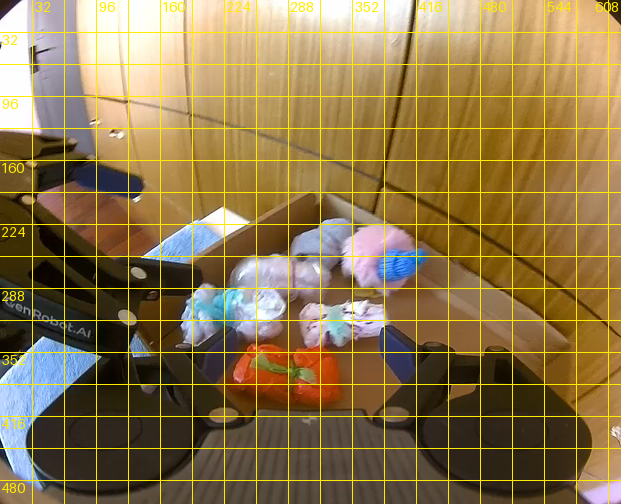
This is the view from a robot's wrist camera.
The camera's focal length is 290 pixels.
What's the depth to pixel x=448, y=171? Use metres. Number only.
0.192
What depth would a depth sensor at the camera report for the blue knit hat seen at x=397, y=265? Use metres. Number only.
0.224
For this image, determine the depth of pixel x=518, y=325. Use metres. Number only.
0.204
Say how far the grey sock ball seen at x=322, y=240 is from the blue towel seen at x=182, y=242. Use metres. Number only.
0.147
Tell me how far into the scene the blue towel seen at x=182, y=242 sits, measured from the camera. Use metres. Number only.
0.277
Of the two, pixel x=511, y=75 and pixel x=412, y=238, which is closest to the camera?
pixel x=511, y=75
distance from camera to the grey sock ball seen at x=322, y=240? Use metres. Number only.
0.242
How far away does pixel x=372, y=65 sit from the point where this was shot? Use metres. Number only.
0.176
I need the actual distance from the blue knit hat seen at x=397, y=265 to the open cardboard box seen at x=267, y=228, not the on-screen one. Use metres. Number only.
0.122
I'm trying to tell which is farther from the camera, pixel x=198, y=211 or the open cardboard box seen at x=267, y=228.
pixel x=198, y=211
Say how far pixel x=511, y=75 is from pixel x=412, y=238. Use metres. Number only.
0.161
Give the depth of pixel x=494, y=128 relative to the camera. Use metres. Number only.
0.152
